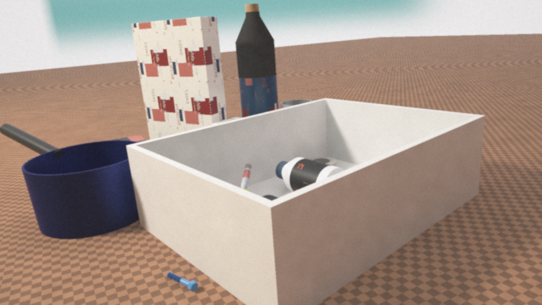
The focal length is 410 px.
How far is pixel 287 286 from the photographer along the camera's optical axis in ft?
1.179

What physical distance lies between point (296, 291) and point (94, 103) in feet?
5.363

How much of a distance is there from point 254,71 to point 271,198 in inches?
14.75

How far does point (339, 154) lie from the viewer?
0.787 m

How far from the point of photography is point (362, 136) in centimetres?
73.4

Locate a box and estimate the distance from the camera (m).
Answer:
(180,74), 0.848 m

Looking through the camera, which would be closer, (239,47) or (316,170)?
(316,170)

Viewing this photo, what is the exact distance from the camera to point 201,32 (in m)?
0.789

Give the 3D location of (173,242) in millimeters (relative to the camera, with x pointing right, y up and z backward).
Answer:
(-120, -111, -503)

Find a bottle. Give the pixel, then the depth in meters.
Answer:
(256, 65), 0.889 meters

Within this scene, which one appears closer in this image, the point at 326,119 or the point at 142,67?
the point at 326,119

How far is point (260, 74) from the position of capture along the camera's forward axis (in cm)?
89.5

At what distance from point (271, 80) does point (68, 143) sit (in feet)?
1.925

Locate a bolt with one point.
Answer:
(189, 284)

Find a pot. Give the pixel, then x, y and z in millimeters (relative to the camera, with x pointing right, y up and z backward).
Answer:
(78, 192), at (-255, -53, -538)

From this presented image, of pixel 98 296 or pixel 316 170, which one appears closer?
pixel 98 296

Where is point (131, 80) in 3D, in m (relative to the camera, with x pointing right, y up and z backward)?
(-0.884, 0.454, -2.572)

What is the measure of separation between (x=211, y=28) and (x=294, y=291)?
596 millimetres

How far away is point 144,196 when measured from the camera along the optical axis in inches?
21.40

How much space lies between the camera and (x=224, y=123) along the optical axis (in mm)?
641

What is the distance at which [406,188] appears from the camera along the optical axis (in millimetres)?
464
